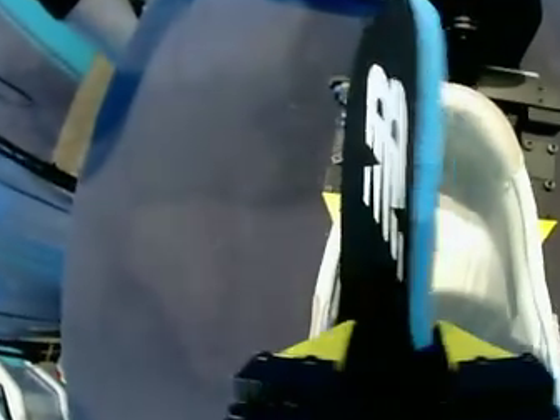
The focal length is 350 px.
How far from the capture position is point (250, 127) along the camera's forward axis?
0.280 m

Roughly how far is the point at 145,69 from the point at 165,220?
0.659 ft

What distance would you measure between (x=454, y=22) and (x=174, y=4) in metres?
0.417

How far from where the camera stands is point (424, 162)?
80mm

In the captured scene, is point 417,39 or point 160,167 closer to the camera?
point 417,39

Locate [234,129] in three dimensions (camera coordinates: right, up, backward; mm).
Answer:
(-40, 65, -287)

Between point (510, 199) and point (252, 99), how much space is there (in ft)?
0.757

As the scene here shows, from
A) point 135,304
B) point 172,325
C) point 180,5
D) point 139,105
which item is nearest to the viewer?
point 172,325

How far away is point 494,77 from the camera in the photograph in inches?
5.63

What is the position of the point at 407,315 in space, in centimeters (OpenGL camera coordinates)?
(3.4, -3.0, -8.9)

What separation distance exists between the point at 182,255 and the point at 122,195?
10.7 centimetres

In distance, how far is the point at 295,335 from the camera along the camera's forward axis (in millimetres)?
221

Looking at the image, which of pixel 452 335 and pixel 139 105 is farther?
pixel 139 105

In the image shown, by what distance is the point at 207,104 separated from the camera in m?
0.310

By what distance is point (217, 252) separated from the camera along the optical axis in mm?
262

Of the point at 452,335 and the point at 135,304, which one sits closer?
the point at 452,335

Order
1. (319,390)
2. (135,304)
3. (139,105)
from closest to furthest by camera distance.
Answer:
(319,390)
(135,304)
(139,105)

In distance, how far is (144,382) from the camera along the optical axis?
26.6cm

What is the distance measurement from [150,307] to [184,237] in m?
0.068

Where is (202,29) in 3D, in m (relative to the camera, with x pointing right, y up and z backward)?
(-0.101, 0.196, -0.356)

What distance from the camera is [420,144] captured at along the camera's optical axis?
80 millimetres

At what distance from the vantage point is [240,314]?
0.242 metres

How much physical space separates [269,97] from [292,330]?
181 millimetres
